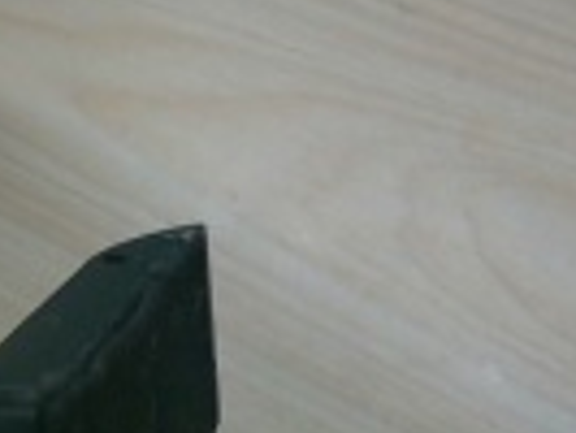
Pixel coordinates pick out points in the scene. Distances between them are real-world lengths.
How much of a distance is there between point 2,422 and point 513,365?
114 mm

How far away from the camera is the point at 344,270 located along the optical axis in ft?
0.590

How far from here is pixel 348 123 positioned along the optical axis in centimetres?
20.0

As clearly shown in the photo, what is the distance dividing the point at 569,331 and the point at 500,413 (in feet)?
0.068

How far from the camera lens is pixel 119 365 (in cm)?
7.9

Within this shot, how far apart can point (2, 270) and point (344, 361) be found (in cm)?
6.8

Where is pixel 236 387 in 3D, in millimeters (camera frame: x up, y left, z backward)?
(-30, 8, -169)

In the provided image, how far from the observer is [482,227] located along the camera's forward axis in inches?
7.15

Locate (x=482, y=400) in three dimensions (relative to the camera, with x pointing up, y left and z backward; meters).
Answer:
(-0.032, -0.034, -0.161)

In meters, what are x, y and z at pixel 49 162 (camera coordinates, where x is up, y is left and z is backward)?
(0.011, 0.047, -0.203)

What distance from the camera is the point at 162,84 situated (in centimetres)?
21.2

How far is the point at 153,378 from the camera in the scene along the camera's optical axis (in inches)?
3.37

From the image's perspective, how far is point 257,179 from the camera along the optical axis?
19.4cm

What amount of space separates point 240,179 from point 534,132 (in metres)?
0.062

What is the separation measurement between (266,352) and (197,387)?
3.05 inches

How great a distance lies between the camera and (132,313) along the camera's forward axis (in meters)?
0.083

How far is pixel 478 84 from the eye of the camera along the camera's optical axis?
0.203 meters

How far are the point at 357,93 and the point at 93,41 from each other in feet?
0.202
